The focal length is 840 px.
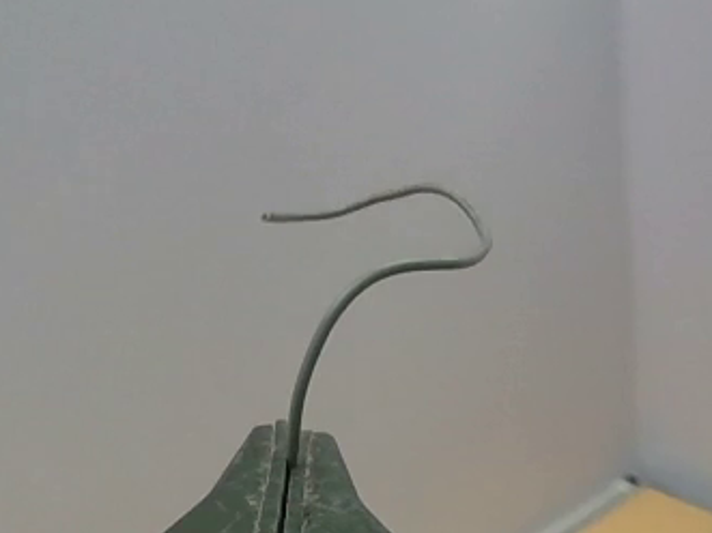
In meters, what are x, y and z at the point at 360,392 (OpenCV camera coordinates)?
(0.004, 0.133, 0.877)

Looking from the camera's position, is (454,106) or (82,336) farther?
(454,106)

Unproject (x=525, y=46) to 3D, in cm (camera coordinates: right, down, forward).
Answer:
(18.0, -23.3, 93.0)

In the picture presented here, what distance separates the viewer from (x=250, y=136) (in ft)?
2.458

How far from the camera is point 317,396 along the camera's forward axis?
84.3 centimetres

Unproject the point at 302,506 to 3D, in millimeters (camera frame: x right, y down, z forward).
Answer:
(-7, 30, 102)

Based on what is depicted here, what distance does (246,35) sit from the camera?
0.730 metres

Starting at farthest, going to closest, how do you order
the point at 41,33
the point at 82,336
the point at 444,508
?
1. the point at 444,508
2. the point at 82,336
3. the point at 41,33

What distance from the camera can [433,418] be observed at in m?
0.948

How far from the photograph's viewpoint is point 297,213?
2.601 feet

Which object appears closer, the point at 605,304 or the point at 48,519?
the point at 48,519

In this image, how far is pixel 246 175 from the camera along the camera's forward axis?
2.468ft

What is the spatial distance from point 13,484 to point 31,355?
4.35 inches

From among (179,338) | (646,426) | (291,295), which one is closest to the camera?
(179,338)

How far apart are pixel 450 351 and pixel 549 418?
21.4cm

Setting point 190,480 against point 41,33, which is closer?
point 41,33

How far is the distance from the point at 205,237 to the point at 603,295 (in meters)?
0.575

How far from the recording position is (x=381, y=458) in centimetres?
91.0

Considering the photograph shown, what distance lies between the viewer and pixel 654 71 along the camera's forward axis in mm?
1021

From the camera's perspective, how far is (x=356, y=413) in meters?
0.877

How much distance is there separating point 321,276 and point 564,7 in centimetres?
41.3

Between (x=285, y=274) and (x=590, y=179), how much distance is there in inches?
17.20

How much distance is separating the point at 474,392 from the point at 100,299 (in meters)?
0.470
